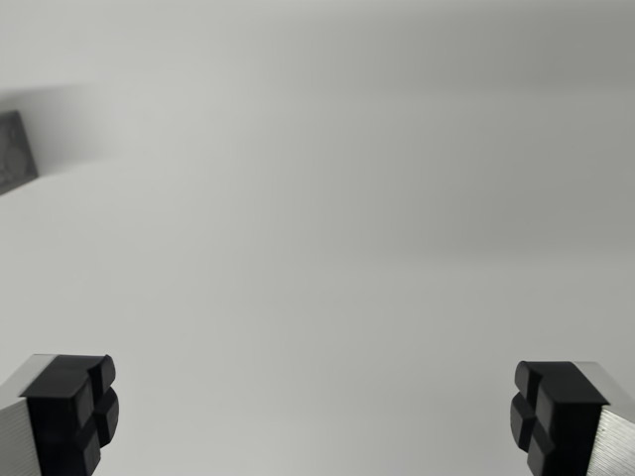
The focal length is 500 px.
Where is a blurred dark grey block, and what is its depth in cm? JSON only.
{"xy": [14, 150], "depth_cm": 37.0}
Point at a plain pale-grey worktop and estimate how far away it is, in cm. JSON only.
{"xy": [327, 248], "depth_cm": 41.6}
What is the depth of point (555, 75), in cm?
37.0
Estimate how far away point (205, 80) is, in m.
0.371
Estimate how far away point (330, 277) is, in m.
0.425
